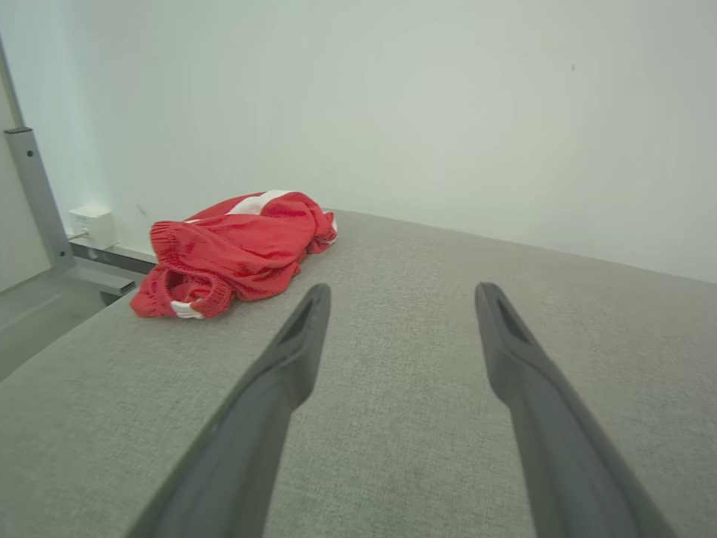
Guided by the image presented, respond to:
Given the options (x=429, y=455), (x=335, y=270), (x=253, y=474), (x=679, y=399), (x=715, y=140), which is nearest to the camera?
(x=253, y=474)

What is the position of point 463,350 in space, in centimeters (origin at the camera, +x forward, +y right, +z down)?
(27.5, 8.3, 6.5)

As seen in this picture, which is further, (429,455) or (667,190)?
(667,190)

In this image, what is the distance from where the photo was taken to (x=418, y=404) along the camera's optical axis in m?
0.236

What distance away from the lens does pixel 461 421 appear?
22.5 cm

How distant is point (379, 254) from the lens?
0.417 m

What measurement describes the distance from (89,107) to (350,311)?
34.10 inches

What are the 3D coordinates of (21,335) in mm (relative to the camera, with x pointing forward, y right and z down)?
(770, -679, 134)

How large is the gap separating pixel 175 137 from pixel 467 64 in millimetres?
600

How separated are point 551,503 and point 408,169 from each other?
0.663 meters

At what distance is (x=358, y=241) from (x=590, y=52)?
0.463m

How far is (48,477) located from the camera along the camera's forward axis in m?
0.208

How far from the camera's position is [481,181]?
0.642 metres

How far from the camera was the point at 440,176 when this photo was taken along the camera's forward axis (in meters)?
0.662

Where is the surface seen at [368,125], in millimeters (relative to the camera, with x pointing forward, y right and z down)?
(667, 20, -258)

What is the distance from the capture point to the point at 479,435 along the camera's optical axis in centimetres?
21.7

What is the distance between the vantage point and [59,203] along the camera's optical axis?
3.013ft

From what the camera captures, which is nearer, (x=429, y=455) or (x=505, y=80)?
(x=429, y=455)

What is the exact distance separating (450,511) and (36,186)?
951 mm

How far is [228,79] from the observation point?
0.716 metres

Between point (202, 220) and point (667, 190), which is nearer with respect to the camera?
point (202, 220)

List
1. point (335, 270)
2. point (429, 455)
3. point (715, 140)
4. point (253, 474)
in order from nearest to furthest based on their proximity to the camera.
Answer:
1. point (253, 474)
2. point (429, 455)
3. point (335, 270)
4. point (715, 140)

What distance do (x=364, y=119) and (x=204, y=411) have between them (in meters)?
0.569
